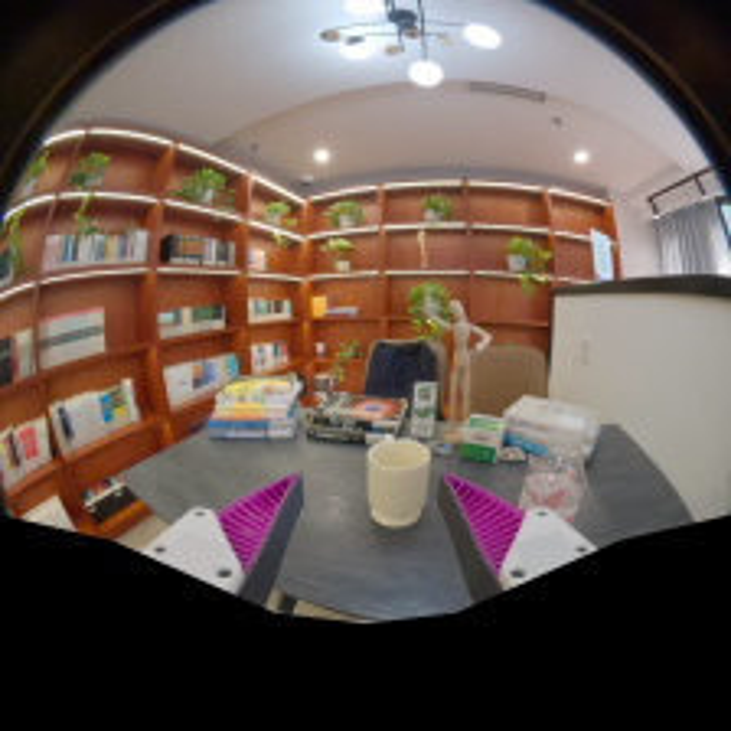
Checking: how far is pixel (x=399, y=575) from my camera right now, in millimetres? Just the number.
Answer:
277
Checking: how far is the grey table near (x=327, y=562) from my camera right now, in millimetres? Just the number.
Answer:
301
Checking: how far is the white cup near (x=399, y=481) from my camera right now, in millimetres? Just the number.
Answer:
344
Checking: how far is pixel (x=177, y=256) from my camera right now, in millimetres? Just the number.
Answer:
1403
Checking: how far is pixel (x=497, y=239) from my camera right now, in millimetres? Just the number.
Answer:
2209
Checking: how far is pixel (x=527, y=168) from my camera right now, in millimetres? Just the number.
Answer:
1772
